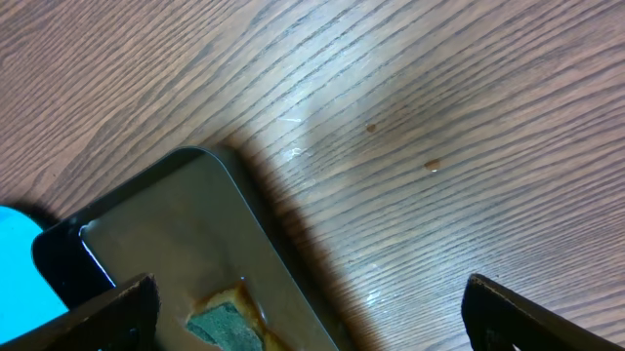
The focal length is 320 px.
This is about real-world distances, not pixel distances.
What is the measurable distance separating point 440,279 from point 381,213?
0.227ft

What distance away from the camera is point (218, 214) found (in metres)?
0.248

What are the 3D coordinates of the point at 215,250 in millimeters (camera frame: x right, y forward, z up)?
(-77, 259, -62)

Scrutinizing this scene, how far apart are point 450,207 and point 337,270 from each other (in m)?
0.097

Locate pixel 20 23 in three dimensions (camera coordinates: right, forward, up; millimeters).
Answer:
(-216, 235, 112)

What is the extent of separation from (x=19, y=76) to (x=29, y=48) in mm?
26

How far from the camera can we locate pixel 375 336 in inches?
10.27

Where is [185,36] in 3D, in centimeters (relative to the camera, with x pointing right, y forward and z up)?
(-8.6, 21.7, 9.5)

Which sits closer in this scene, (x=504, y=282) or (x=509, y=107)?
(x=509, y=107)

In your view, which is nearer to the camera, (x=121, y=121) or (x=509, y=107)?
(x=509, y=107)

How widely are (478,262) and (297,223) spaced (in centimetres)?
13.5

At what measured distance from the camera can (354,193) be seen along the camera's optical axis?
0.229m

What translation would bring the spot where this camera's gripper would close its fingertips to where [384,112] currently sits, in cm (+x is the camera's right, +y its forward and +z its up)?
(5.0, 11.5, 7.6)

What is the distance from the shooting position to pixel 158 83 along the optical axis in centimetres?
23.0

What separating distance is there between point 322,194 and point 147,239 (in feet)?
0.510

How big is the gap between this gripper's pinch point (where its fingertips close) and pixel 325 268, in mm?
161

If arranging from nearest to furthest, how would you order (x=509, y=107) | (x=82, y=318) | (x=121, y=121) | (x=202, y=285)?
(x=82, y=318) < (x=509, y=107) < (x=121, y=121) < (x=202, y=285)

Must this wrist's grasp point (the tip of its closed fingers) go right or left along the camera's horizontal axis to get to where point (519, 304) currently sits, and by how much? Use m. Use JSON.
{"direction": "right", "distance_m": 0.048}

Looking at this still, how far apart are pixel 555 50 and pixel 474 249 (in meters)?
0.136

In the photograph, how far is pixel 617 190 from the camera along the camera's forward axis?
199 millimetres

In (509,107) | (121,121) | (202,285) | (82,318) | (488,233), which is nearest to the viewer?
(82,318)

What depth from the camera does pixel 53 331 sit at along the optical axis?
60mm

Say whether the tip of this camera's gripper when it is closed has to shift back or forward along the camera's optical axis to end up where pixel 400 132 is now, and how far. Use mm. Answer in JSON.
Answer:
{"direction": "forward", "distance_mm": 117}

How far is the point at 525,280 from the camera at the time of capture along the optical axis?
0.226 meters

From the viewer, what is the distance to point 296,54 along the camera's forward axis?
0.209 metres

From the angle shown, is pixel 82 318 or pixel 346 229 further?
pixel 346 229

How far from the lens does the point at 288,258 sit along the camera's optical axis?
8.93 inches
